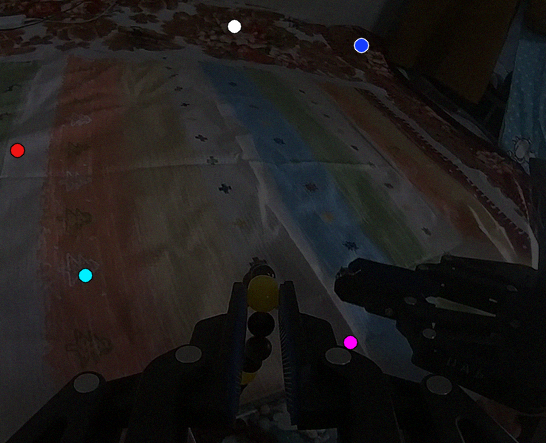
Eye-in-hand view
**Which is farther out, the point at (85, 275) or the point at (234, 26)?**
the point at (234, 26)

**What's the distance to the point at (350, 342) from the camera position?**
~31.4 cm

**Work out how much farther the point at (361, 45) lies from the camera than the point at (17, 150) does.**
~78.4 cm

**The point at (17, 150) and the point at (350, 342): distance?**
~48.2 cm

